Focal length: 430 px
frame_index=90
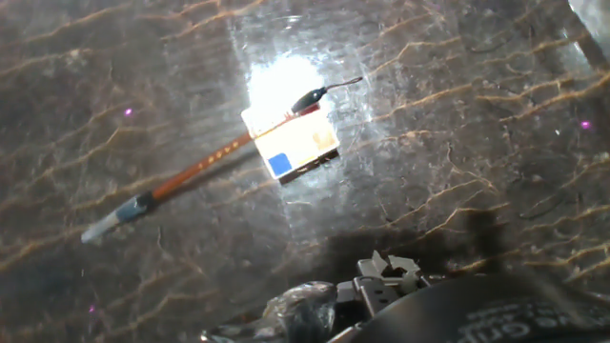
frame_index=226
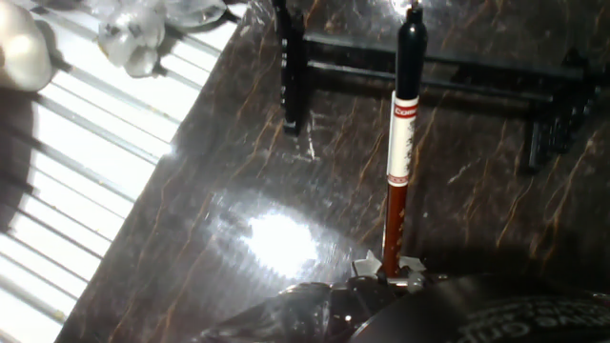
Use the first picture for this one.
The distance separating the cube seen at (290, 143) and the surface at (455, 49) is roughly 169 millimeters.
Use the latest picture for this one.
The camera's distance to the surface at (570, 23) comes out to 458 millimeters.
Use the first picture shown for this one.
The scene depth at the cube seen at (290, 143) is 314 millimeters.
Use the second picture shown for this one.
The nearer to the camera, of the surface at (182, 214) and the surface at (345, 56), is the surface at (345, 56).
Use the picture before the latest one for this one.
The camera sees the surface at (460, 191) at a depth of 369 millimeters.
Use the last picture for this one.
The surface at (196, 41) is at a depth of 483 millimeters.
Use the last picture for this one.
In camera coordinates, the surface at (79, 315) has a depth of 433 millimeters.
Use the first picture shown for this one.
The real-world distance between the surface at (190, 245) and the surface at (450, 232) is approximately 223 millimeters.
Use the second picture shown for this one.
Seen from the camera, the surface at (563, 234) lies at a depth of 422 millimeters.
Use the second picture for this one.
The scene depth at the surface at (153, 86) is 476 millimeters.
